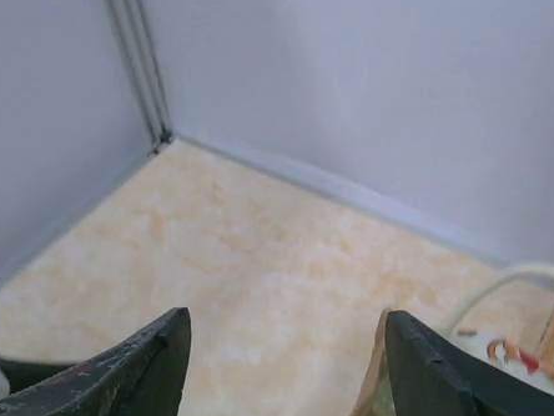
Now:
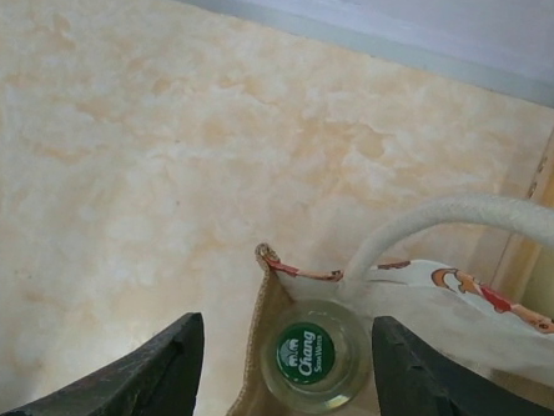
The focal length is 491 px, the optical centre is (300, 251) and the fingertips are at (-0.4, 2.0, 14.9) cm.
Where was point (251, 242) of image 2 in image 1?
[336, 347]
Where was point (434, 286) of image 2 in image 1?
[488, 359]
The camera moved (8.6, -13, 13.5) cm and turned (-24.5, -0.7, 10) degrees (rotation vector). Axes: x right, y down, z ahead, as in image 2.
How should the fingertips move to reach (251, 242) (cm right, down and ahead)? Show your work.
In image 1: (336, 347)
Lens distortion: small
Without the rotation = (336, 347) rotated by (24.5, 0.7, -10) degrees = (340, 126)
Disparity in y = 126 - 242 = -116 px
Pixels from centre = 126 - 251 = -125 px
Depth = (focal length * move down - pixels from centre * move ahead) / disparity = (491 * (-13) - (-125) * 13.5) / (-116) = (-6383 - (-1687.5)) / (-116) = -4695.5 / (-116) = 40.5 cm
Right of the camera = (x - centre x) * depth / focal length = (251 - 300) * 40.5 / 491 = -4.0 cm
Down from the camera = (y - centre y) * depth / focal length = (242 - 251) * 40.5 / 491 = -0.7 cm
Offset = (right, down, depth) - fingertips = (-4.0, -0.7, 40.5) - (-0.4, 2.0, 14.9) = (-3.6, -2.7, 25.6) cm
Would the fingertips close on that exact spot? no
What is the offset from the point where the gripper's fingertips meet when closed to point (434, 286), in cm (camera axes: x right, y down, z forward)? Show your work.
In image 1: (488, 359)
Lens distortion: small
Without the rotation = (488, 359) rotated by (24.5, 0.7, -10) degrees = (495, 111)
Disparity in y = 111 - 286 = -175 px
Pixels from centre = 111 - 251 = -140 px
Depth = (focal length * move down - pixels from centre * move ahead) / disparity = (491 * (-13) - (-140) * 13.5) / (-175) = (-6383 - (-1890)) / (-175) = -4493 / (-175) = 25.7 cm
Right of the camera = (x - centre x) * depth / focal length = (434 - 300) * 25.7 / 491 = 7.0 cm
Down from the camera = (y - centre y) * depth / focal length = (286 - 251) * 25.7 / 491 = 1.8 cm
Offset = (right, down, depth) - fingertips = (7.0, 1.8, 25.7) - (-0.4, 2.0, 14.9) = (7.4, -0.2, 10.8) cm
Would the fingertips close on that exact spot? no
